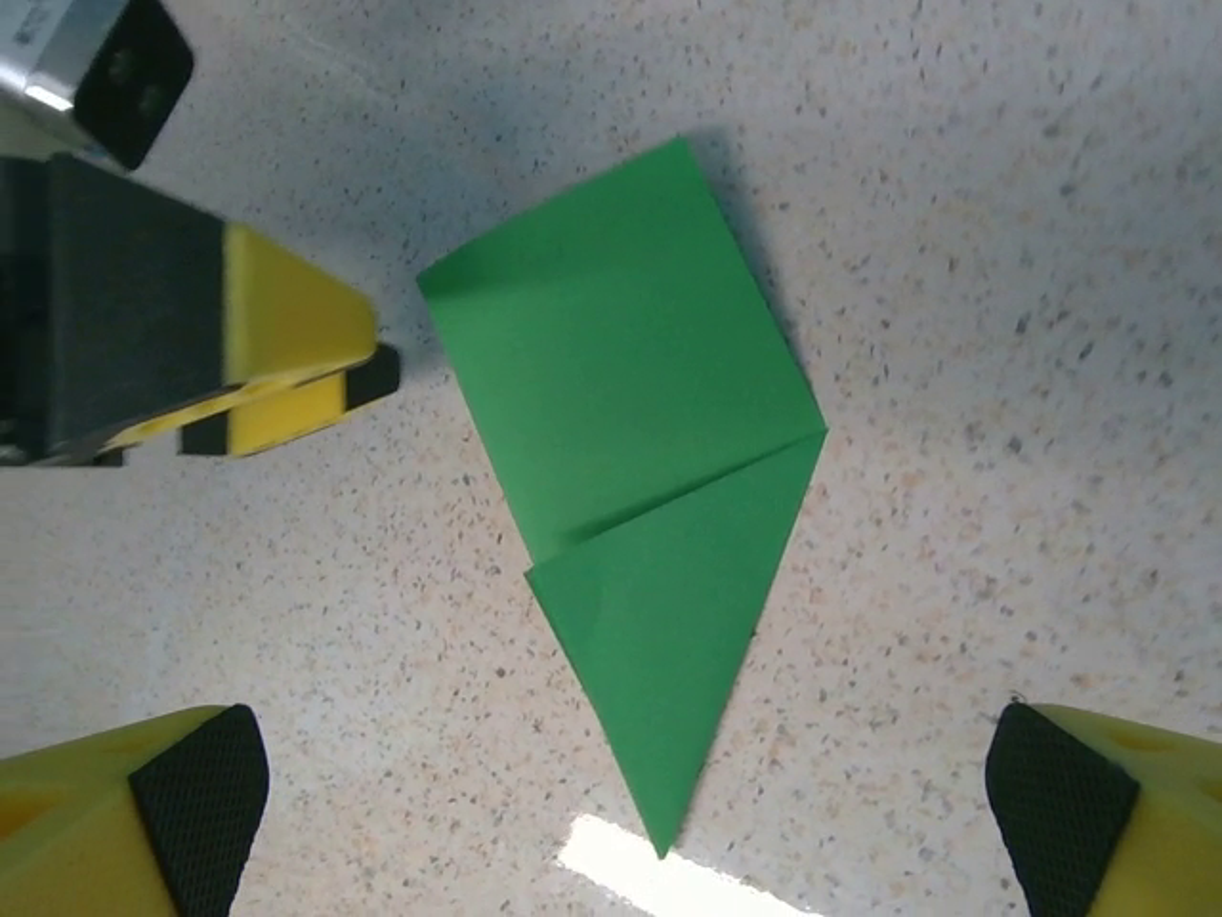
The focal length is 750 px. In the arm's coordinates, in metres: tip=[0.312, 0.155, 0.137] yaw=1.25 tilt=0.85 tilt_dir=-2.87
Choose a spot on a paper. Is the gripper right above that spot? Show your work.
Paper: at (631, 438)
Going straight down, the gripper lands at: (881, 679)
Error right in the picture ≈ -0.065 m
Error up in the picture ≈ 0.072 m
Picture right, in the arm's axes = (cos(yaw), sin(yaw)) = (cos(1.25), sin(1.25)) = (0.315, 0.949)
Picture up, in the arm's axes = (-sin(yaw), cos(yaw)) = (-0.949, 0.315)
Move = error right * picture right + error up * picture up = -0.065 * (0.315, 0.949) + 0.072 * (-0.949, 0.315) = (-0.089, -0.039) m
Goal = tip + move = (0.312, 0.155) + (-0.089, -0.039) = (0.223, 0.116) m
Length of the move = sqrt((-0.089)^2 + (-0.039)^2) = 0.097 m
Lined up (within 0.02 m)? 0.097 >= 0.02, so no
